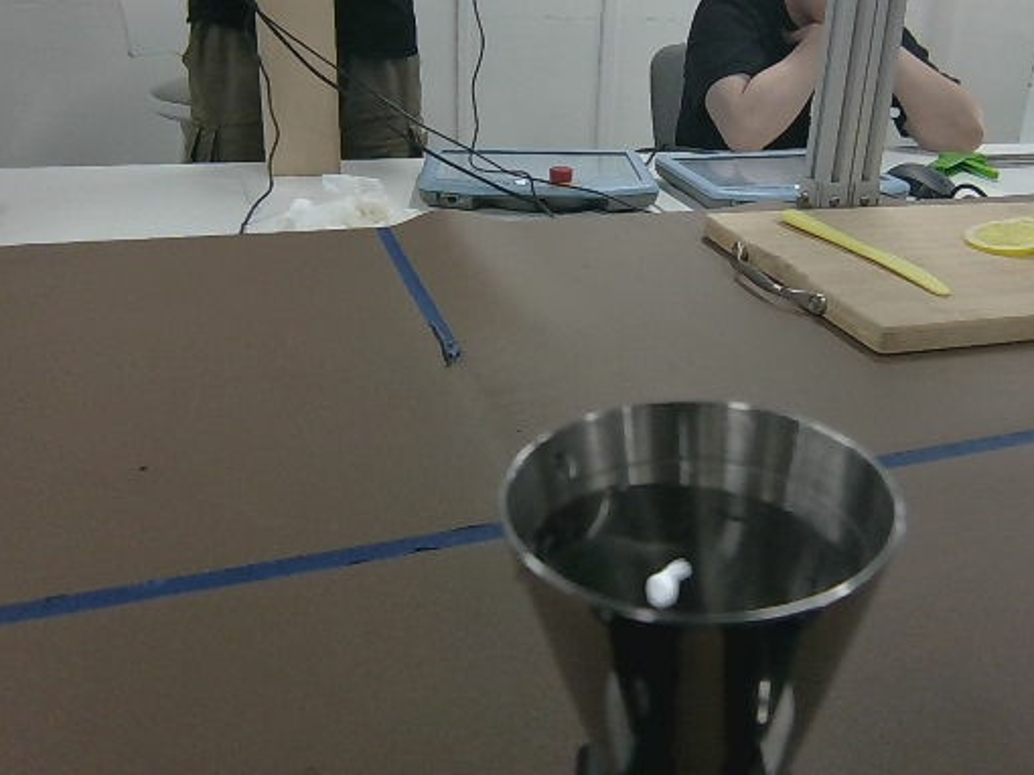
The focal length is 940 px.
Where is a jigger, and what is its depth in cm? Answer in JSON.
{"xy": [706, 682], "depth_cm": 17.3}
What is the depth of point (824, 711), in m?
0.281
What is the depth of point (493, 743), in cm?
26.2
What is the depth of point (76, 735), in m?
0.255
